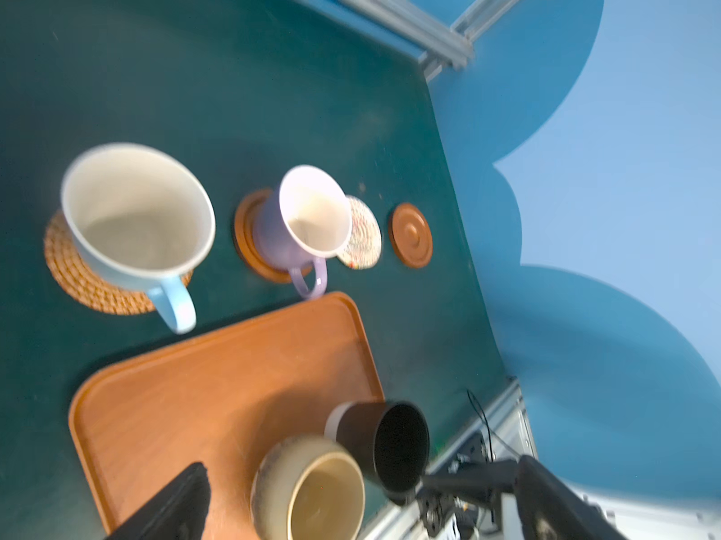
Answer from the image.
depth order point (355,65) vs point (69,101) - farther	point (355,65)
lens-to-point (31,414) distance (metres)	0.215
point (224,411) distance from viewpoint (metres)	0.295
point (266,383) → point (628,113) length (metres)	0.674
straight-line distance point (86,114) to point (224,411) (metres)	0.285
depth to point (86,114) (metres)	0.284
